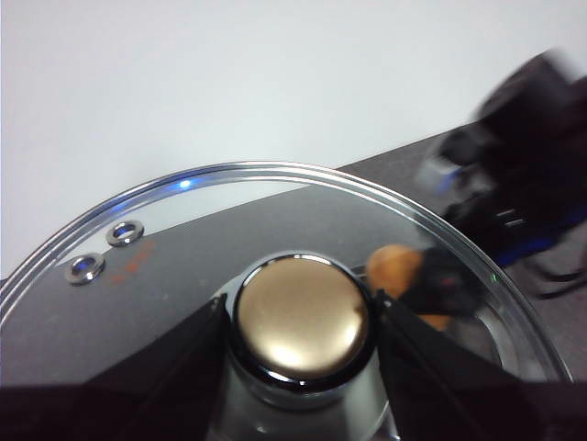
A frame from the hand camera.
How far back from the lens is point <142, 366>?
8.6 centimetres
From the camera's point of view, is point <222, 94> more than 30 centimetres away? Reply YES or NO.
YES
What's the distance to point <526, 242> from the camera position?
30.2 centimetres
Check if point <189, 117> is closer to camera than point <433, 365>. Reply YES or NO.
NO
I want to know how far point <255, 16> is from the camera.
68.7 centimetres
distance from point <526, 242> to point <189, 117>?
60.4 centimetres
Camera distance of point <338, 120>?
88.4 centimetres
